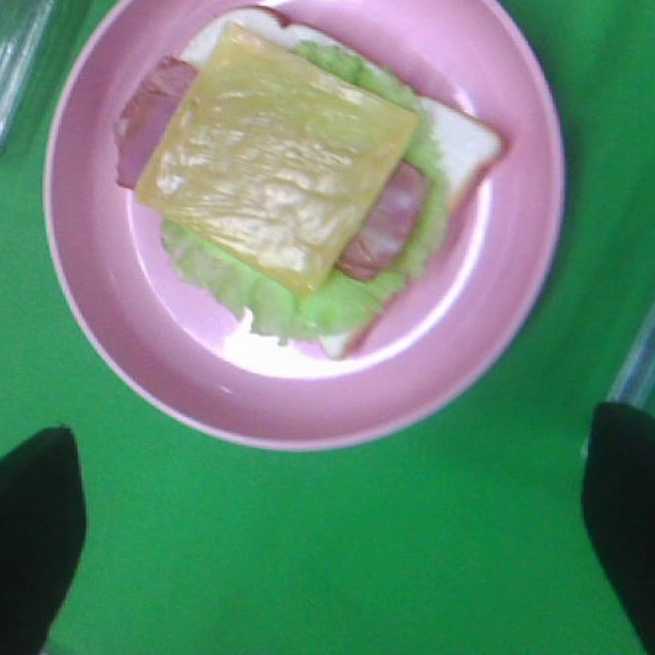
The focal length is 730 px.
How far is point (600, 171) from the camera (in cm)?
28.8
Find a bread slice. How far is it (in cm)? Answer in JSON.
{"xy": [470, 145], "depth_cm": 27.2}
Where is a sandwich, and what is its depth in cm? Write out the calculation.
Pixel: (305, 180)
Opposite edges: (145, 77), (425, 265)
Apparent size = √((425 − 145)² + (265 − 77)²) = 337 px
Real size ≈ 13.9 cm
Distance from the camera = focal length × real size ÷ apparent size = 730 × 13.9 ÷ 337 = 30.1 cm
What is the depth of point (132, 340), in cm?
31.5
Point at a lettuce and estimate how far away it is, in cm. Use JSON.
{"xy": [343, 304], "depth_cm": 28.3}
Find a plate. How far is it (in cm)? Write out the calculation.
Pixel: (412, 12)
Opposite edges: (45, 202), (562, 202)
Apparent size = 562 − 45 = 517 px
Real size ≈ 20.4 cm
Distance from the camera = focal length × real size ÷ apparent size = 730 × 20.4 ÷ 517 = 28.8 cm
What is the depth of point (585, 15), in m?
0.29
